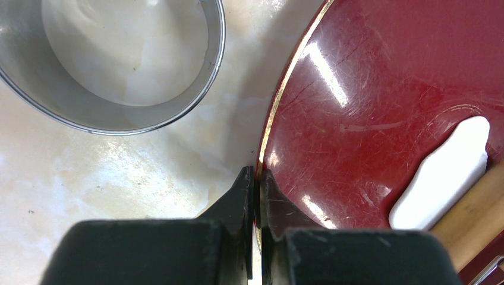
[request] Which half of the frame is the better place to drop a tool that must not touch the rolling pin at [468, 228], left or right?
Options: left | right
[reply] left
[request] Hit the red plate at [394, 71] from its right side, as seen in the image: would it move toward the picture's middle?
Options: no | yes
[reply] yes
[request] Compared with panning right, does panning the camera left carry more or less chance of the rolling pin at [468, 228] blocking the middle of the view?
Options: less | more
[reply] less
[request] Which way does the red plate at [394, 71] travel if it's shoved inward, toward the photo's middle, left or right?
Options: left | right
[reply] left
